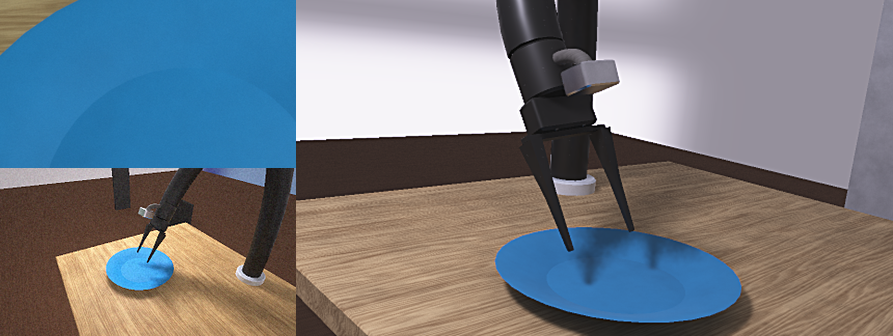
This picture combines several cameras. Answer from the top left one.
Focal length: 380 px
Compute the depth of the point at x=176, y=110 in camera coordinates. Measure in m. around 0.197 metres
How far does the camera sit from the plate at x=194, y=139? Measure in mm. around 188 millimetres
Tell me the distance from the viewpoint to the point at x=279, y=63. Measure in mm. around 190 millimetres
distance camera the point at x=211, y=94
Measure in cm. around 19.6 centimetres
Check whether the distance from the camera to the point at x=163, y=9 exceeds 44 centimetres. no
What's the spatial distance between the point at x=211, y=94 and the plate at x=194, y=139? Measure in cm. around 2.6 centimetres
